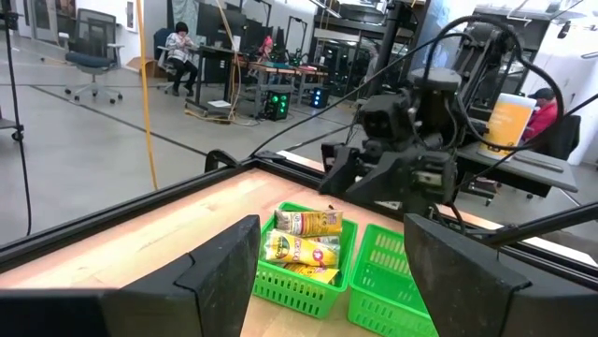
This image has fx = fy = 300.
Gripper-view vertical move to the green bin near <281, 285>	Down
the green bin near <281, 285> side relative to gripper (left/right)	Left
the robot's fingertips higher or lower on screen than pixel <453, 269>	Higher
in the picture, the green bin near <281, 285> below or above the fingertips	Below
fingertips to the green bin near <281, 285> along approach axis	6.5 inches
